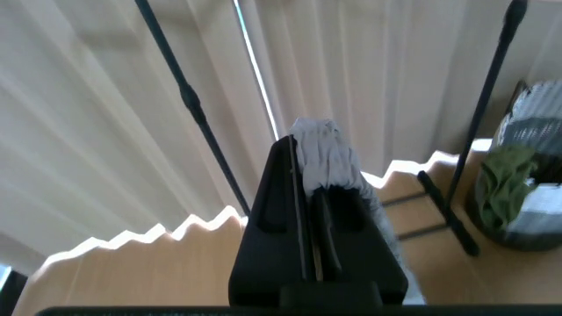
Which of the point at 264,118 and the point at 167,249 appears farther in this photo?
the point at 167,249

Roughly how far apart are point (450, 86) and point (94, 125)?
48.46 inches

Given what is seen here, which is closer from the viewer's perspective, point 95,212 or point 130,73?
point 130,73

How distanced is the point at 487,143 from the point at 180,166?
134.0 centimetres

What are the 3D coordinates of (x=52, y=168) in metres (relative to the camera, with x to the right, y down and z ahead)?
(-0.822, 0.042, 1.031)

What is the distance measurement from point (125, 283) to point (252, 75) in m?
1.08

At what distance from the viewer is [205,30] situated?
79.3 cm

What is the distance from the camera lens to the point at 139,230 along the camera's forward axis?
4.463 feet

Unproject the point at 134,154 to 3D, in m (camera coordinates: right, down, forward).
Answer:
(-0.532, -0.010, 1.061)

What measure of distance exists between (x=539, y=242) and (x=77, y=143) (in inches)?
62.60

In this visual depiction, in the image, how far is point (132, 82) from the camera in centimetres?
83.8

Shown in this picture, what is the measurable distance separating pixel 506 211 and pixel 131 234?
1482 millimetres

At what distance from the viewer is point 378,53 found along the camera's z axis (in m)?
0.88

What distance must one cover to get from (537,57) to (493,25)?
0.931 feet

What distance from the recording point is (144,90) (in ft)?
2.85

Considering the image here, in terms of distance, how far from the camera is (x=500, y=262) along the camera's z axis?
3.238ft

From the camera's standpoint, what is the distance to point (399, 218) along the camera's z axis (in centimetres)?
117.6

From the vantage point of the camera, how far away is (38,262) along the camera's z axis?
140.1 centimetres

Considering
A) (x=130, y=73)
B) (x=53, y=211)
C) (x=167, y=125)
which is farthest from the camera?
(x=53, y=211)

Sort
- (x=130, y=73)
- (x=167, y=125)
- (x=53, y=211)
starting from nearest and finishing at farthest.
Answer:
1. (x=130, y=73)
2. (x=167, y=125)
3. (x=53, y=211)

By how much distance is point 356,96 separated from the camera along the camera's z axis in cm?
100.2

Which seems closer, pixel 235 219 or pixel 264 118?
pixel 264 118

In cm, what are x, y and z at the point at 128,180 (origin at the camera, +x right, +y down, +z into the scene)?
(-58.8, 9.0, 112.3)
